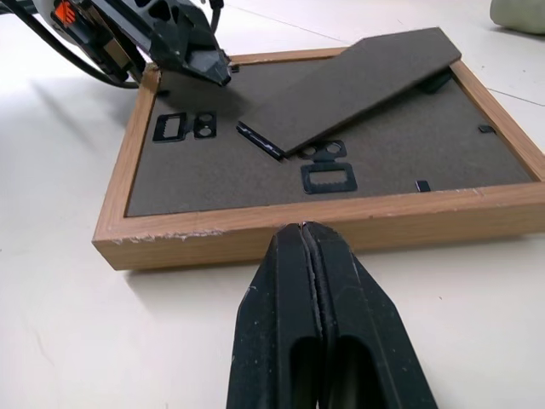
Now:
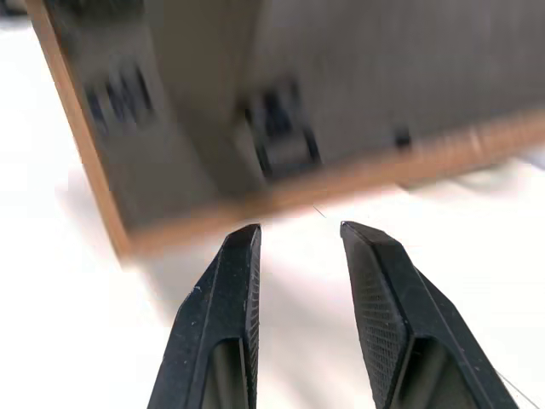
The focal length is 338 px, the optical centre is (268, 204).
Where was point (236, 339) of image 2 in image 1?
on the gripper
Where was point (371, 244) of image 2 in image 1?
on the gripper
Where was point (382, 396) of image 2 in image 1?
on the gripper
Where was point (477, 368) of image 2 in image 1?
on the gripper
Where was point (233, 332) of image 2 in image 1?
on the gripper
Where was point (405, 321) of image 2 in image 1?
on the gripper
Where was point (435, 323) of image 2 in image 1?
on the gripper
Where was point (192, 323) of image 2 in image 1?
on the gripper
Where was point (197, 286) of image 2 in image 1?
on the gripper
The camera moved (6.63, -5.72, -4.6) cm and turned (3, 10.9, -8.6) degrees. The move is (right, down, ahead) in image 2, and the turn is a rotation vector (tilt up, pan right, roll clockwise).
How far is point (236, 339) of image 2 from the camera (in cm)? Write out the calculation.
In image 1: it moves with the camera, so can't triangulate
Depth by eye ≈ 6.0 cm
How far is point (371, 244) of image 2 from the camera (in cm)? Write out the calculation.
In image 1: it moves with the camera, so can't triangulate
Depth by eye ≈ 7.9 cm
